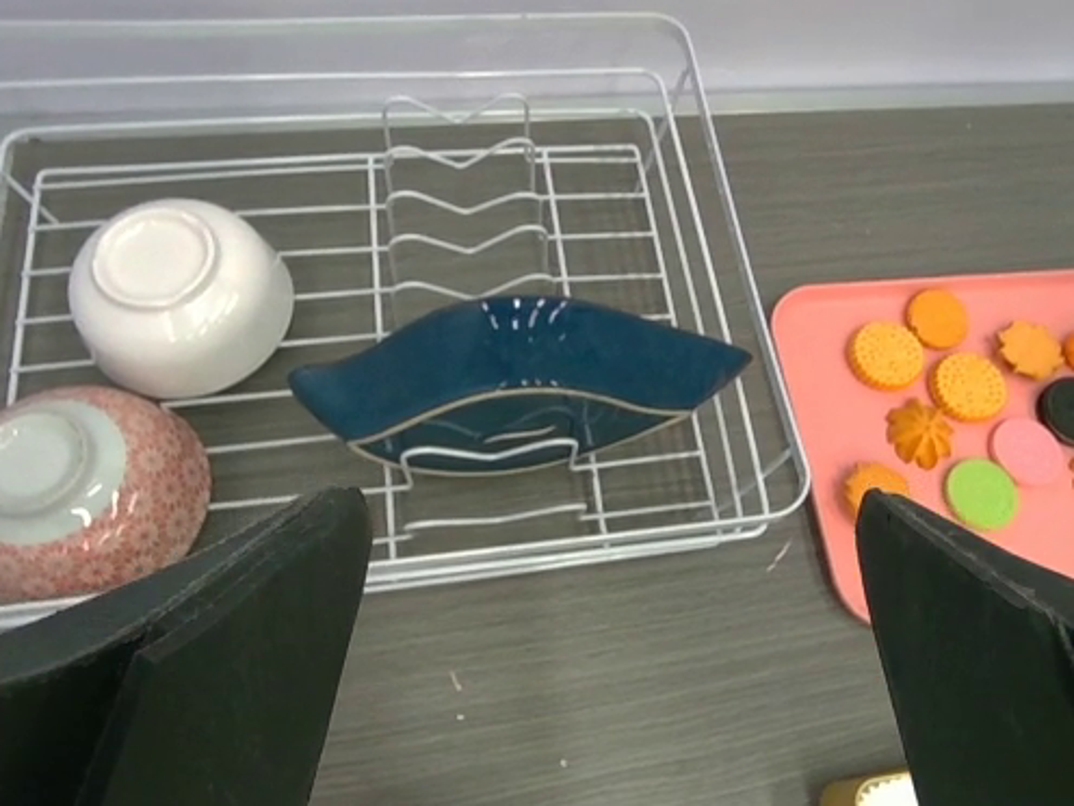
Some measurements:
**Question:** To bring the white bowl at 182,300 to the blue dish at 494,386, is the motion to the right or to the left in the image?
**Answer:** right

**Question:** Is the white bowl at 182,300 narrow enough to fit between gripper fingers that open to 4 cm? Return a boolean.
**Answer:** false

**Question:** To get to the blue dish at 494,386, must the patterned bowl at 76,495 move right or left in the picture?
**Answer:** right

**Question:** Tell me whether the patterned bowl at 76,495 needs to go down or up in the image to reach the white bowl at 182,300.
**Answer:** up

